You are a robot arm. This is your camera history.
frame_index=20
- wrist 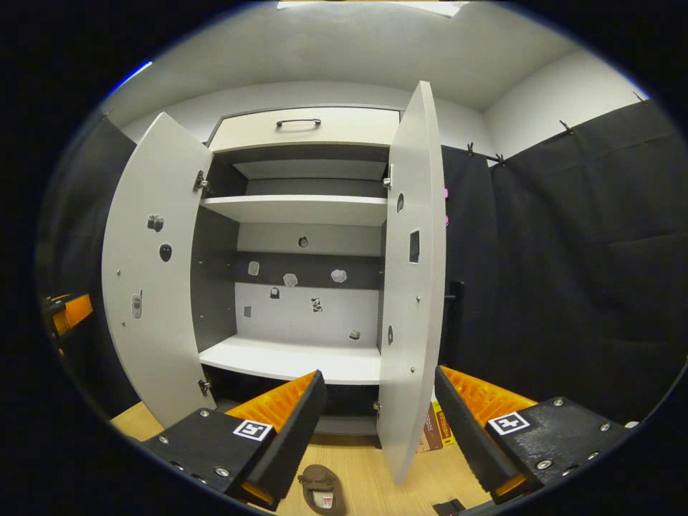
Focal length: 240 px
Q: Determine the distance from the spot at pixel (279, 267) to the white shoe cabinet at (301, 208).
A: 28 cm
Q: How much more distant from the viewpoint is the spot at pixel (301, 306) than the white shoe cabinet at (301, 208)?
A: 17 cm
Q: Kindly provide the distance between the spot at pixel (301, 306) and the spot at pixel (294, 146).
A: 57 cm
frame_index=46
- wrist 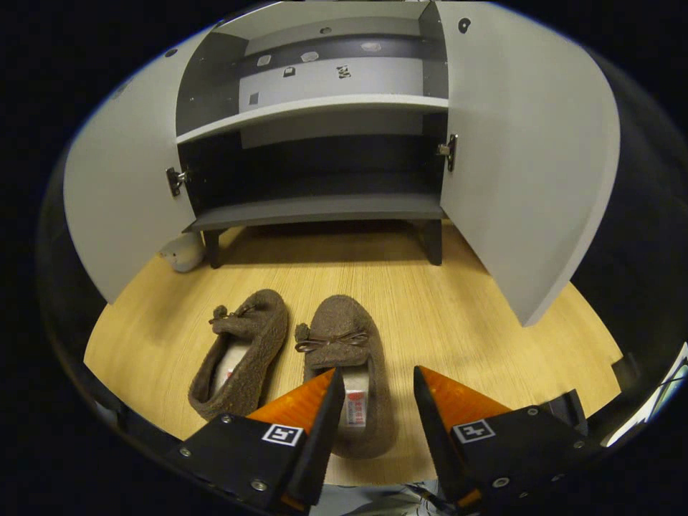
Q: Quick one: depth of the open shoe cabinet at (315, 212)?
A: 36 cm
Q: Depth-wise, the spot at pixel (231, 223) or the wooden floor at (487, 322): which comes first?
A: the wooden floor at (487, 322)
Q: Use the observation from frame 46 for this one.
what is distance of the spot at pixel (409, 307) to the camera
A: 34 cm
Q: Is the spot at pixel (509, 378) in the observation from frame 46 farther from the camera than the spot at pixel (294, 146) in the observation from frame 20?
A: no
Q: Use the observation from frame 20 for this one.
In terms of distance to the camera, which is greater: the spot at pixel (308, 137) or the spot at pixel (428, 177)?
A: the spot at pixel (308, 137)
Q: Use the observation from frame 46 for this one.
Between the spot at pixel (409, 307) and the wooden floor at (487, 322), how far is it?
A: 13 cm
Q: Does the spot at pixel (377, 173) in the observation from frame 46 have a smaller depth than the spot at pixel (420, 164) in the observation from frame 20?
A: no
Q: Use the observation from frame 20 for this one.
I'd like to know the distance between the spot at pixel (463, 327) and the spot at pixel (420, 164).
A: 88 cm
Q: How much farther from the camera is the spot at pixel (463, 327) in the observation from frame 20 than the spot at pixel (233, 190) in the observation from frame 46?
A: 32 cm
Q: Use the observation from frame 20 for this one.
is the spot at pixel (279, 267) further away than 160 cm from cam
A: no
